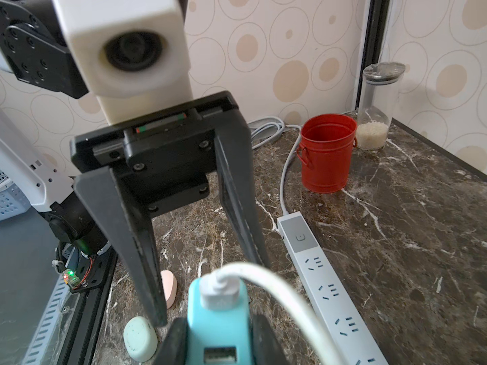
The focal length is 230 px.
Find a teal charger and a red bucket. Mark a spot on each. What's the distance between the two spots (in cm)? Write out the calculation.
Teal charger: pixel (219, 364), depth ~ 7.9 cm
Red bucket: pixel (325, 150), depth ~ 40.1 cm
Gap across the image ~ 23.2 cm
Depth gap = 40.1 - 7.9 = 32.2 cm
Distance = sqrt(gap across the image**2 + depth gap**2) = sqrt(23.2**2 + 32.2**2) = 39.7 cm
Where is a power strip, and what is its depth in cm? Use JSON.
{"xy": [333, 306], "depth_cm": 29.0}
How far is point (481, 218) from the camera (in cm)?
35.1
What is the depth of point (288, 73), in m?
0.637
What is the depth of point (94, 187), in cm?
11.1
